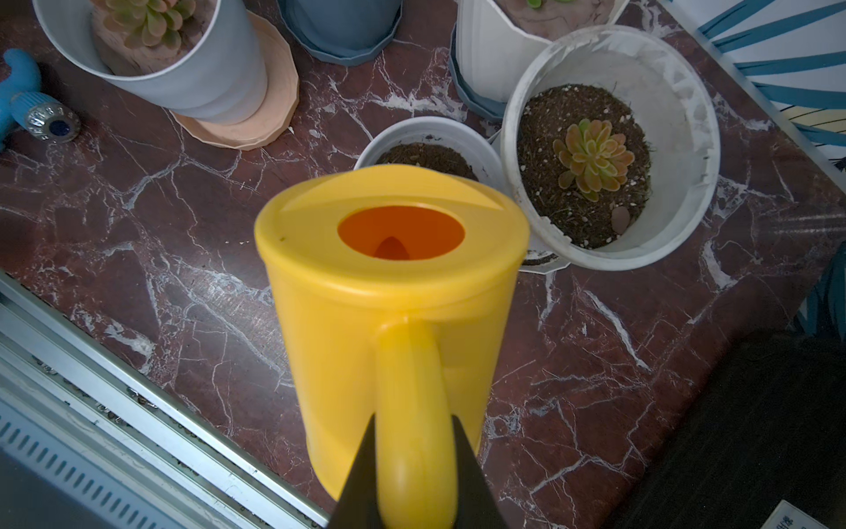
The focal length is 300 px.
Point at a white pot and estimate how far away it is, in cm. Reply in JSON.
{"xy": [615, 57], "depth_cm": 23.2}
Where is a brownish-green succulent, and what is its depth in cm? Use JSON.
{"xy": [595, 157], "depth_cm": 23.9}
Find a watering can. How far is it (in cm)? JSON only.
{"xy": [389, 362], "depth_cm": 6.7}
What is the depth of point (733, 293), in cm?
38.6
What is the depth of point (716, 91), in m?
0.379
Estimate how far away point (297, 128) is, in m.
0.334
